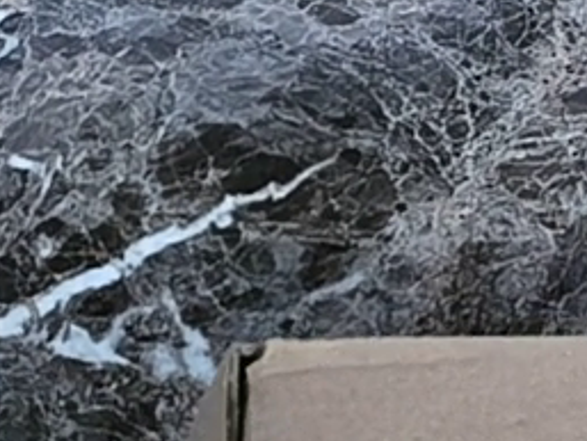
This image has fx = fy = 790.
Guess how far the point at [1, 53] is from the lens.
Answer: 22.2 cm
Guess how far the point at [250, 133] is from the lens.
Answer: 22.5 cm
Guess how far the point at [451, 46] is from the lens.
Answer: 24.7 cm
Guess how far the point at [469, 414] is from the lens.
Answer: 10.4 cm
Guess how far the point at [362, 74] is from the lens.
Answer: 23.8 cm
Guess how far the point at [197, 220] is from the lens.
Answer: 21.2 cm
